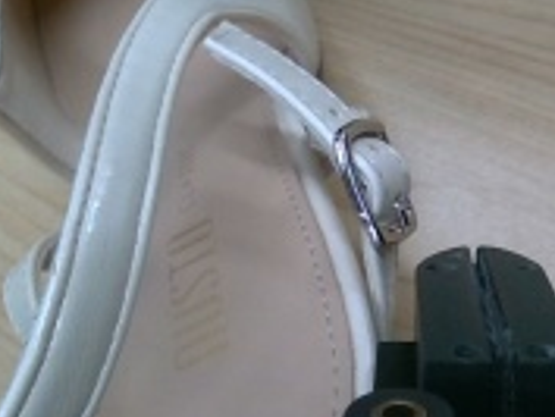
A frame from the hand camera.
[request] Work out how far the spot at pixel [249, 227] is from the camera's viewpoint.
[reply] 18.3 cm.
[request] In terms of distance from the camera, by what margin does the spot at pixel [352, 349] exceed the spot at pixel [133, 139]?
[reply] 5.7 cm.
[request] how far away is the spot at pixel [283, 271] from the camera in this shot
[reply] 17.4 cm.
